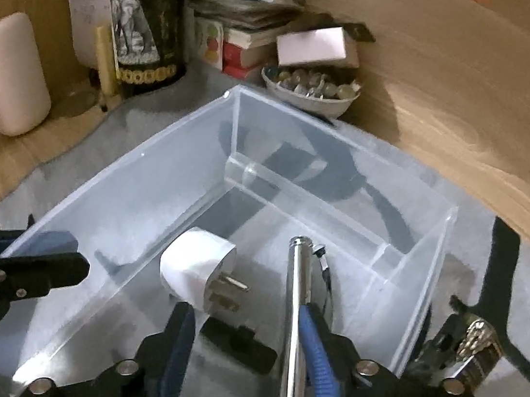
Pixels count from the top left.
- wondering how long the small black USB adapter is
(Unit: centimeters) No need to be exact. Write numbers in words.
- five centimetres
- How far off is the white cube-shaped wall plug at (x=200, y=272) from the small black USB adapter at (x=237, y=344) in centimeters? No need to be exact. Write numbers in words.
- five centimetres
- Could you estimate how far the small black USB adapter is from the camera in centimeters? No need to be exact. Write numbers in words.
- sixteen centimetres
